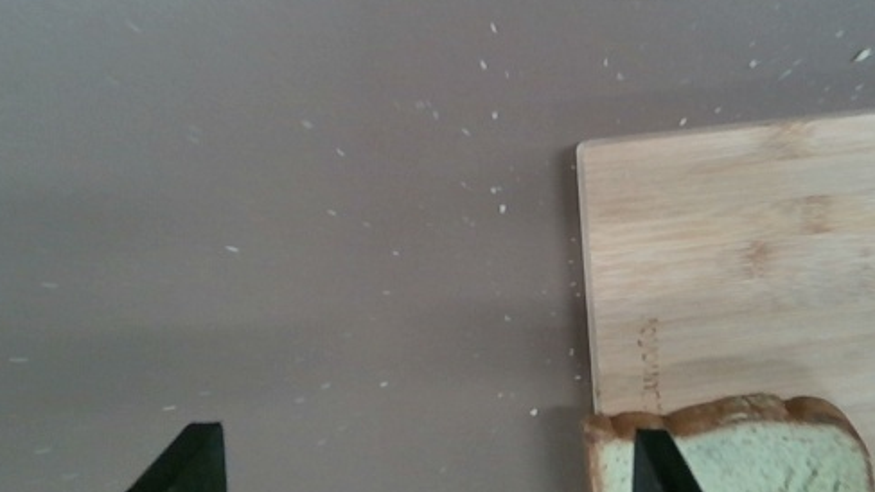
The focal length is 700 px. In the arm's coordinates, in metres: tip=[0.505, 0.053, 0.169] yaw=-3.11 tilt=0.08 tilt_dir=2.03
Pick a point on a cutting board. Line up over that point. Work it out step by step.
Cutting board: pixel (854, 261)
Going straight down, the gripper lands at: (442, 245)
Gap right in the picture ~ 0.198 m
Gap up in the picture ~ -0.008 m
Picture right, in the arm's axes = (cos(yaw), sin(yaw)) = (cos(-3.11), sin(-3.11)) = (-1.000, -0.032)
Picture up, in the arm's axes = (-sin(yaw), cos(yaw)) = (0.032, -1.000)
Move = gap right * picture right + gap up * picture up = 0.198 * (-1.000, -0.032) + (-0.008) * (0.032, -1.000) = (-0.198, 0.002) m
Target = tip + move = (0.505, 0.053) + (-0.198, 0.002) = (0.307, 0.055) m
Length of the move = sqrt((-0.198)**2 + 0.002**2) = 0.198 m
Already lined up (within 0.02 m)? 0.198 >= 0.02, so no
